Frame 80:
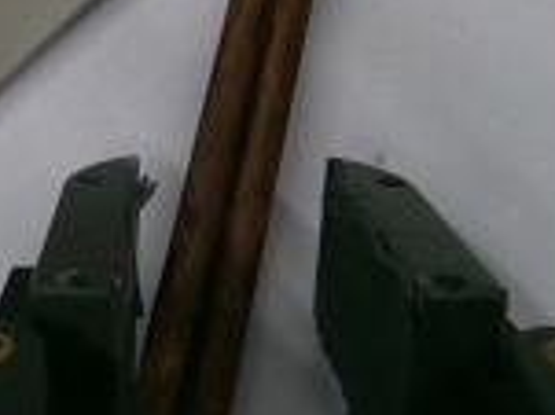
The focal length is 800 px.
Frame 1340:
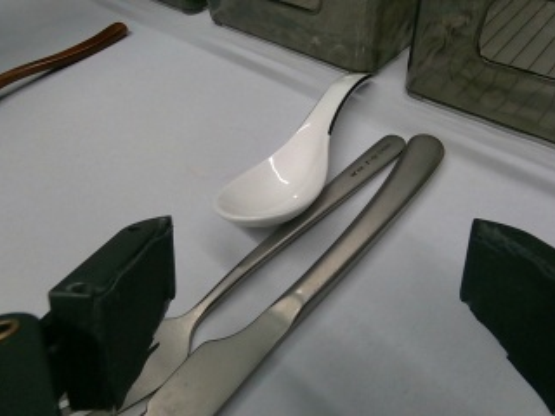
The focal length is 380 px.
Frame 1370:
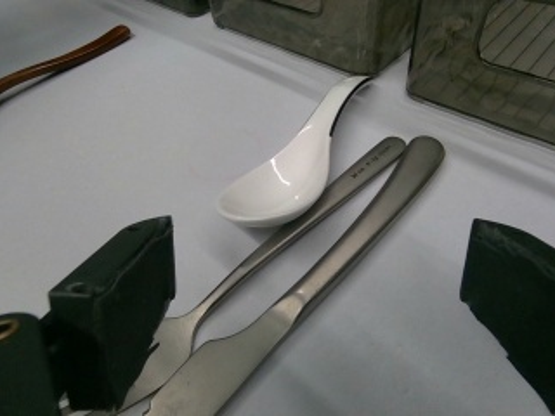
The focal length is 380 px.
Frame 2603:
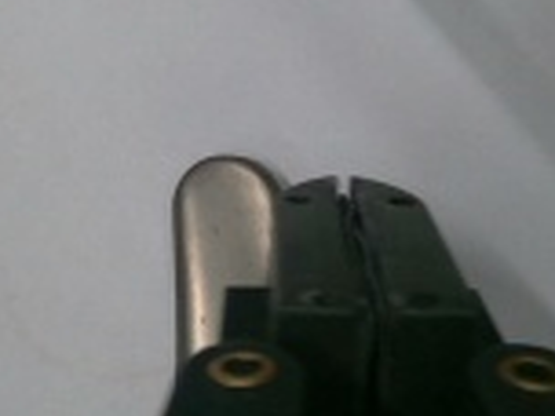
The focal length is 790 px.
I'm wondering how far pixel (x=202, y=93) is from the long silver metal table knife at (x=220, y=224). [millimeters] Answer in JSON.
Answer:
{"answer_mm": 36}
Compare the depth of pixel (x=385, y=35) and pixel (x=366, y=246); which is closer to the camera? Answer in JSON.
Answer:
{"answer": "pixel (x=366, y=246)"}
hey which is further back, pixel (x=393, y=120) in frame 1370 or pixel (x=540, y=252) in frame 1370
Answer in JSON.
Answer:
{"answer": "pixel (x=393, y=120) in frame 1370"}
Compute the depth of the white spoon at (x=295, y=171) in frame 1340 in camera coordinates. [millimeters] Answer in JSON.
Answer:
{"answer_mm": 177}
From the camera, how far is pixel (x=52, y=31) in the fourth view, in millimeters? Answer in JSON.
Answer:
{"answer_mm": 138}
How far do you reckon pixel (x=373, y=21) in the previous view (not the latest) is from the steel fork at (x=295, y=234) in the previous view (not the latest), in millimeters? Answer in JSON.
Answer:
{"answer_mm": 128}
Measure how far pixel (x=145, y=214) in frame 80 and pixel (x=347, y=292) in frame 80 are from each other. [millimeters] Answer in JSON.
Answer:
{"answer_mm": 28}
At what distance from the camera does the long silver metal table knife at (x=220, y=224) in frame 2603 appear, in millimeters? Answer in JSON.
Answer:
{"answer_mm": 102}
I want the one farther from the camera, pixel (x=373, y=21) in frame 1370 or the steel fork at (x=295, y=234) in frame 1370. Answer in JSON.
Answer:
{"answer": "pixel (x=373, y=21) in frame 1370"}
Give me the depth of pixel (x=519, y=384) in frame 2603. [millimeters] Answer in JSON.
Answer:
{"answer_mm": 69}
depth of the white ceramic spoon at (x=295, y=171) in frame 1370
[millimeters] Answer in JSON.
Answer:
{"answer_mm": 179}
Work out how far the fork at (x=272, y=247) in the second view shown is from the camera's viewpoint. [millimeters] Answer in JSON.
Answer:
{"answer_mm": 154}
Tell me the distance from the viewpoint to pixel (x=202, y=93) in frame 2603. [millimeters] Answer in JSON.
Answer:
{"answer_mm": 131}
